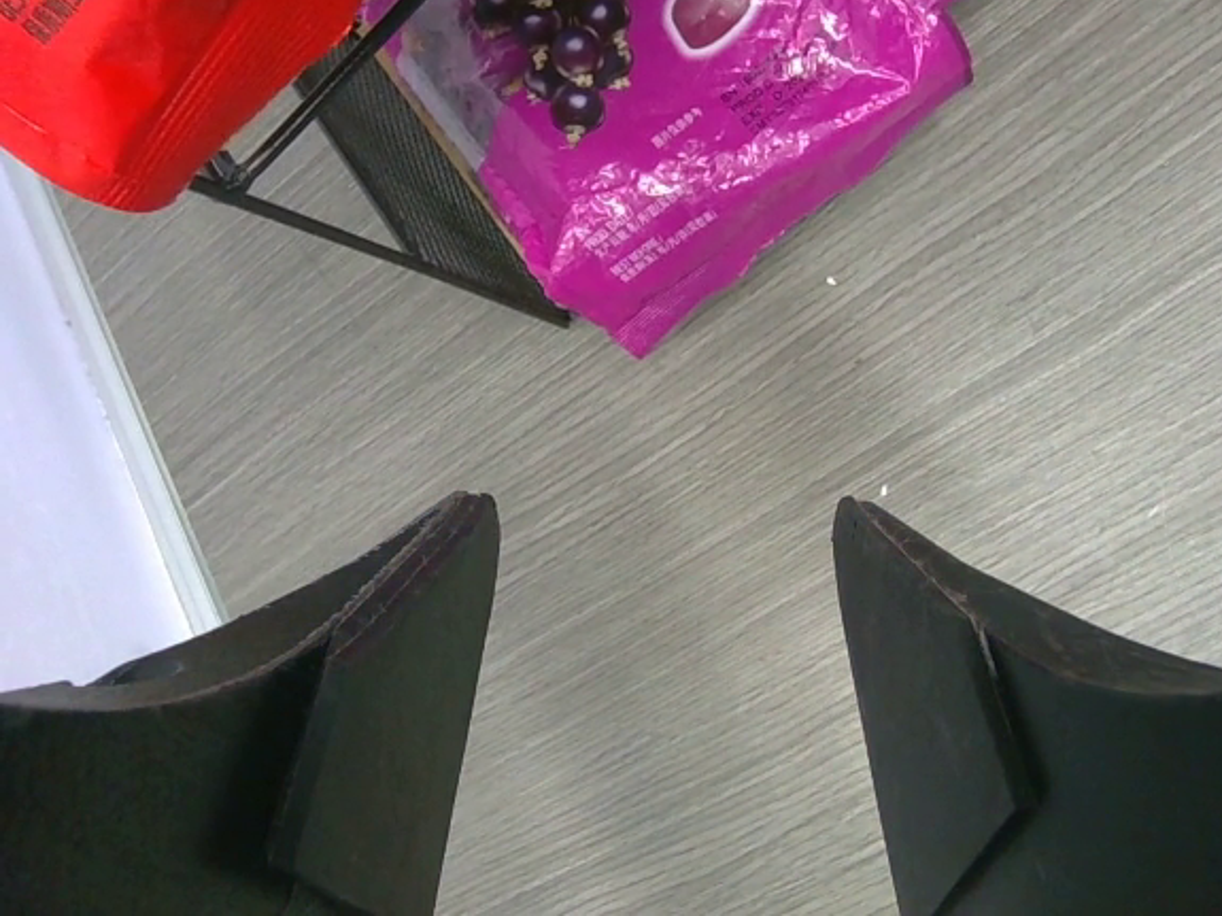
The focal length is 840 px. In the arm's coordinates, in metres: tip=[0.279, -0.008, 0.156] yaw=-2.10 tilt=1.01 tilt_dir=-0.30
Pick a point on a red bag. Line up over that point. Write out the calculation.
Red bag: pixel (158, 13)
Going straight down, the gripper lands at: (810, 499)
Gap right in the image ≈ -0.049 m
Gap up in the image ≈ 0.068 m
Image right, in the arm's axes = (cos(yaw), sin(yaw)) = (cos(-2.10), sin(-2.10)) = (-0.505, -0.863)
Image up, in the arm's axes = (-sin(yaw), cos(yaw)) = (0.863, -0.505)
Move = gap right × image right + gap up × image up = -0.049 × (-0.505, -0.863) + 0.068 × (0.863, -0.505) = (0.083, 0.008) m
Goal = tip + move = (0.279, -0.008) + (0.083, 0.008) = (0.362, 0.000) m
Length of the move = √(0.083² + 0.008²) = 0.083 m
Lined up before the move (within 0.02 m)? 0.083 ≥ 0.02, so no
